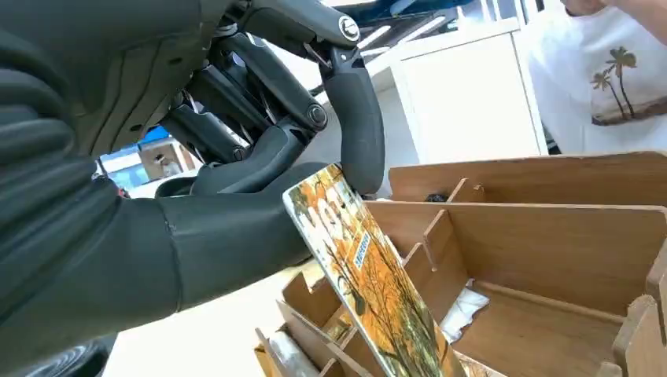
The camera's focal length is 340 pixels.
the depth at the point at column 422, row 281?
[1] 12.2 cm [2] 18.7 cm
2
